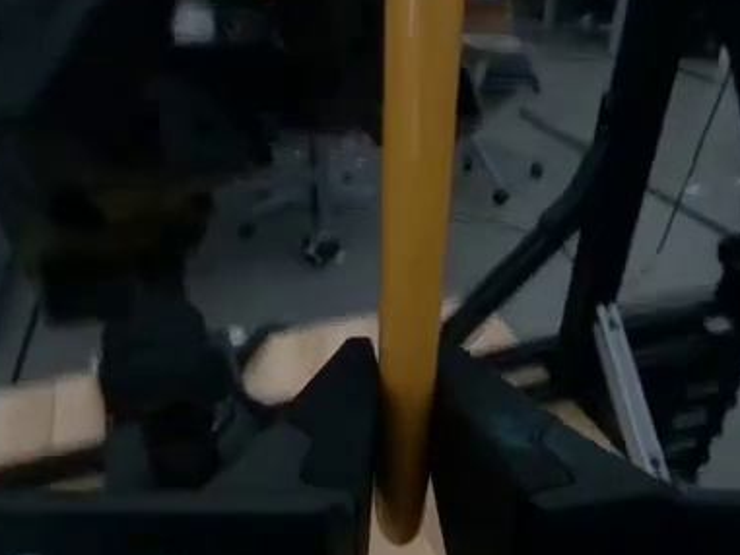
Q: Range to the spot at pixel column 356, row 28? (in cm) Number only.
A: 13.6
Q: Range to the spot at pixel column 540, row 424? (in cm) Number only.
A: 7.5
Q: Range to the spot at pixel column 432, row 552? (in cm) Number only.
A: 47.5
Q: Range to the spot at pixel column 195, row 406? (in cm) Number only.
A: 45.2
Q: Range to the spot at pixel column 443, row 92? (in cm) Number only.
A: 7.4
Q: Range to the spot at pixel column 665, row 326? (in cm) Number only.
A: 68.2
Q: Estimate the distance that separates the spot at pixel column 195, row 406 and the spot at pixel column 63, row 41. (in cm) Number only.
A: 38.2
